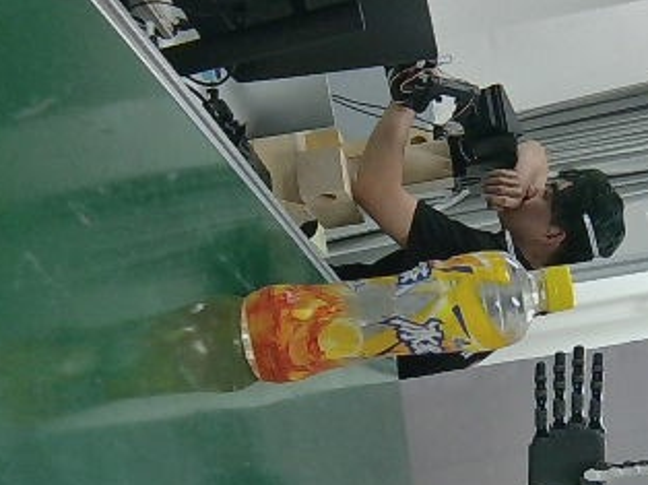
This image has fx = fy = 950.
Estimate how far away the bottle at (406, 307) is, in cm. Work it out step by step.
Actual size ≈ 5.7 cm
Endpoints: (401, 274), (413, 354)
Size in the image = √((413 − 401)² + (354 − 274)²) = 81 px
Distance = focal length × actual size ÷ size in the image = 950 × 5.7 ÷ 81 = 66.9 cm
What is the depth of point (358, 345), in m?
0.67
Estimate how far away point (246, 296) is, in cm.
65.0
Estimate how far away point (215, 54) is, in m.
1.23
